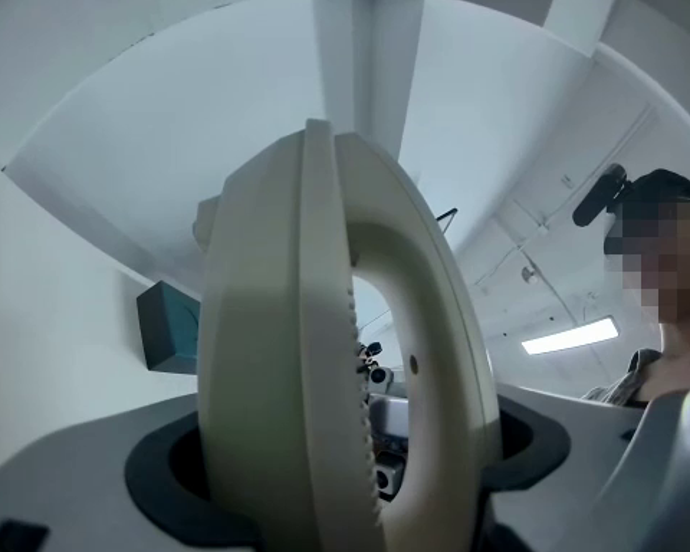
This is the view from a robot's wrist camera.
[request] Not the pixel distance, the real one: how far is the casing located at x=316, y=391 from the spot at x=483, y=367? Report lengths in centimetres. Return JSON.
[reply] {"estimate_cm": 4.4}
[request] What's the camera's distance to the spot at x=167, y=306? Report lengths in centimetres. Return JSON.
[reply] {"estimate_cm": 32.1}
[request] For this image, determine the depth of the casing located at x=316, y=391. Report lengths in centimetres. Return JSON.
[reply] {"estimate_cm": 4.3}
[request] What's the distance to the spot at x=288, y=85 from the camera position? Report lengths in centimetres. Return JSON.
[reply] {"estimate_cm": 39.8}
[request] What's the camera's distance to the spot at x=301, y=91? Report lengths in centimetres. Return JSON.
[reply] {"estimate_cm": 42.3}
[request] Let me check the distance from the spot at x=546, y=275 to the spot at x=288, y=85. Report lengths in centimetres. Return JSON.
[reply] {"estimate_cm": 210.6}
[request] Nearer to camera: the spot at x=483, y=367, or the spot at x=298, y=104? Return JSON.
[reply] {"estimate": "spot at x=483, y=367"}
